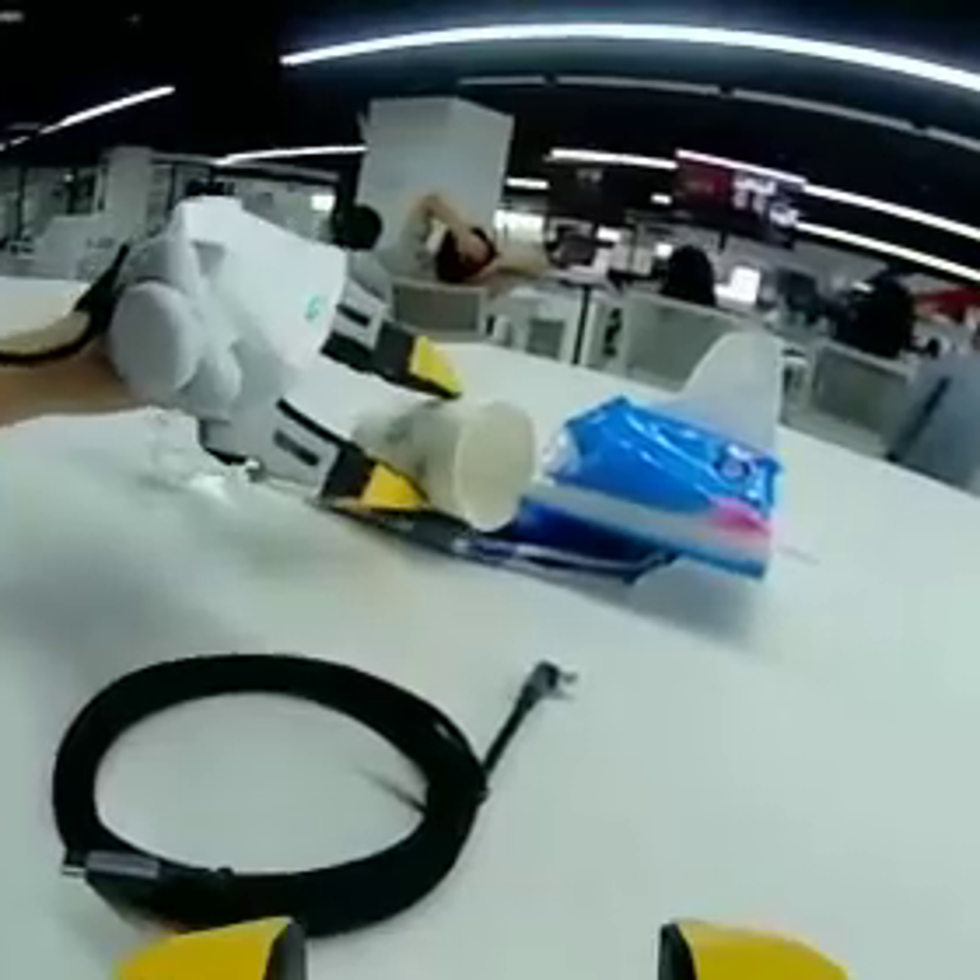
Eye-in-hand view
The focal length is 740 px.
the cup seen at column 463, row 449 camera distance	36.8 cm
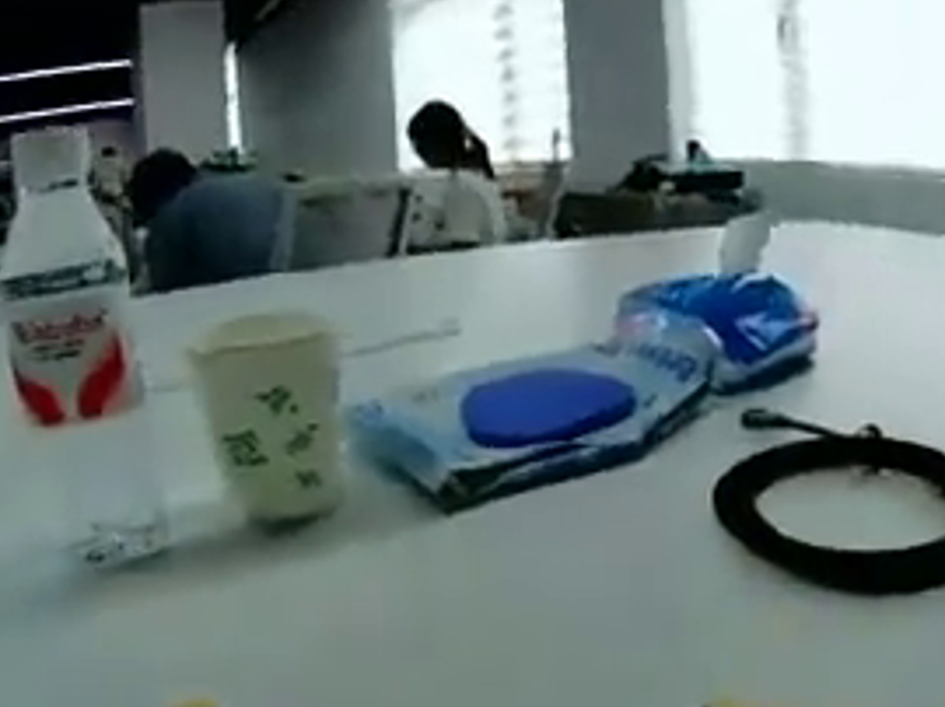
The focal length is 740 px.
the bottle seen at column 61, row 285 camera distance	24.1 cm
